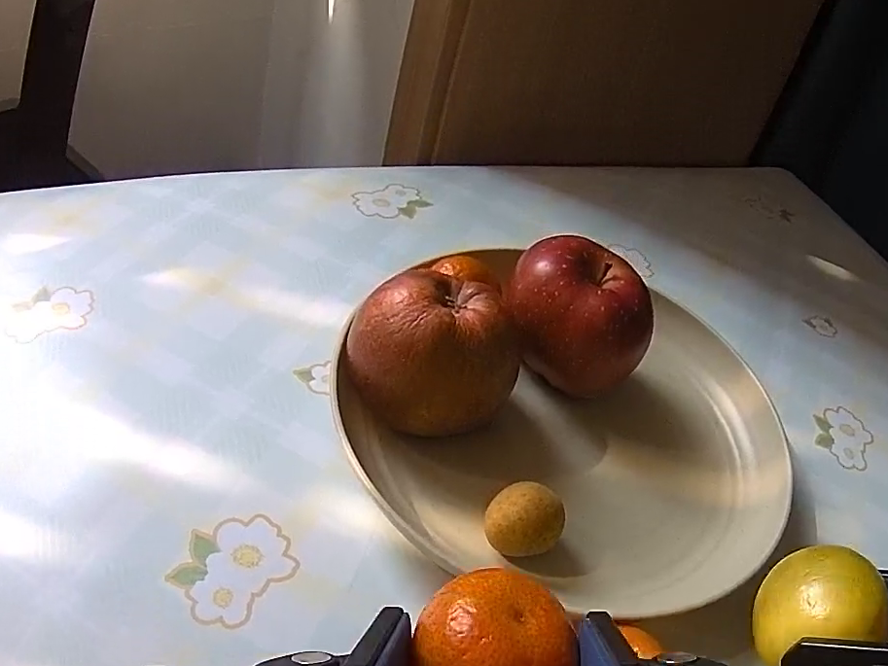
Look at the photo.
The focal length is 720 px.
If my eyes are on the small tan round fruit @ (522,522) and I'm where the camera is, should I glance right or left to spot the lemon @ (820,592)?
right
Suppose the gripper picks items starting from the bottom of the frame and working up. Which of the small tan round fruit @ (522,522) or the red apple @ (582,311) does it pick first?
the small tan round fruit
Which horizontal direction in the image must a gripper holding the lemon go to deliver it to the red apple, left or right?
left
